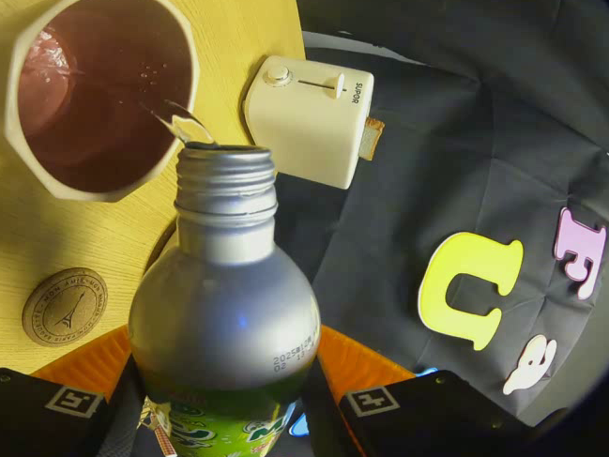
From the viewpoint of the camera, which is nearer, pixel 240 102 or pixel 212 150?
pixel 212 150

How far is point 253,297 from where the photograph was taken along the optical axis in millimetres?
86

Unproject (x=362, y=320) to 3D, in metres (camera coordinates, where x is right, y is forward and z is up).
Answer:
(0.146, 0.691, -0.246)

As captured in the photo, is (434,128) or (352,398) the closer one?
(352,398)

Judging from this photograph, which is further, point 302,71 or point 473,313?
point 473,313

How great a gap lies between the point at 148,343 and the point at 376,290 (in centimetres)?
67.5

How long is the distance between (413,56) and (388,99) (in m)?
0.223

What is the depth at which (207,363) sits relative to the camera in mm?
79

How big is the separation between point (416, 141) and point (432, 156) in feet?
0.216

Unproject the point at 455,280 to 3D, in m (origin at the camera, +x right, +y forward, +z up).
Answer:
(0.393, 0.712, -0.154)

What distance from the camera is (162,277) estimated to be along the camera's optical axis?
0.086 m

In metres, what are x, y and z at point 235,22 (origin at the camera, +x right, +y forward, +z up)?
(-0.072, 0.309, 0.306)

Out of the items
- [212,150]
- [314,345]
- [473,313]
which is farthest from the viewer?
[473,313]

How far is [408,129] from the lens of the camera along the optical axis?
81.0cm

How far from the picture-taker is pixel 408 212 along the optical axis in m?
0.752

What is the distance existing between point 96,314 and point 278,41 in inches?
22.02

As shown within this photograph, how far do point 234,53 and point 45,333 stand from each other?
0.437 meters

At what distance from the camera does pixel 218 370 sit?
0.079 m

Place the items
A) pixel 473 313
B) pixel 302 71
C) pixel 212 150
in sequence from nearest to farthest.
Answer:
pixel 212 150 → pixel 302 71 → pixel 473 313

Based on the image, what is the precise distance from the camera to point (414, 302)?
70.2cm

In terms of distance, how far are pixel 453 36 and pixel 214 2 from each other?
77.7 cm

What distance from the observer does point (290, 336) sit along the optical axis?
90mm

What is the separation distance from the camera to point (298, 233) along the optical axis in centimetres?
72.9
